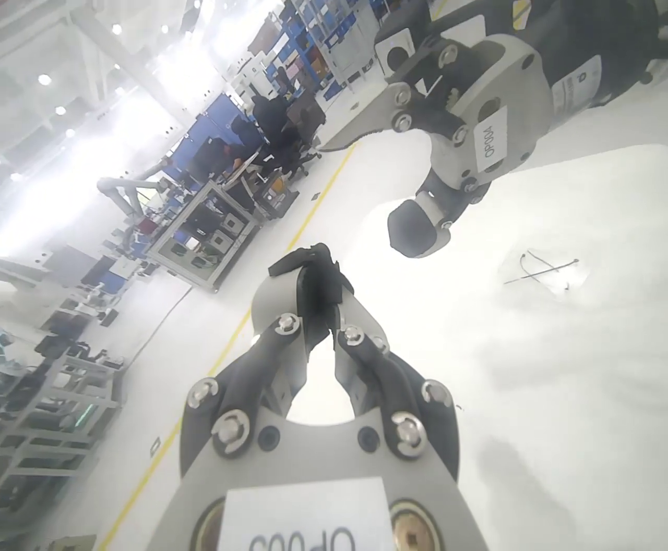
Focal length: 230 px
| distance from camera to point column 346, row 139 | 0.13 meters. |
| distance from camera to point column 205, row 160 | 3.11 meters. |
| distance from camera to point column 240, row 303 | 2.55 meters. |
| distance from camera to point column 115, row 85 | 4.92 meters. |
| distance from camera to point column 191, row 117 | 5.14 meters. |
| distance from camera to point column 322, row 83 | 5.25 meters. |
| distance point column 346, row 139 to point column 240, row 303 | 2.62 meters. |
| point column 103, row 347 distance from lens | 4.58 meters. |
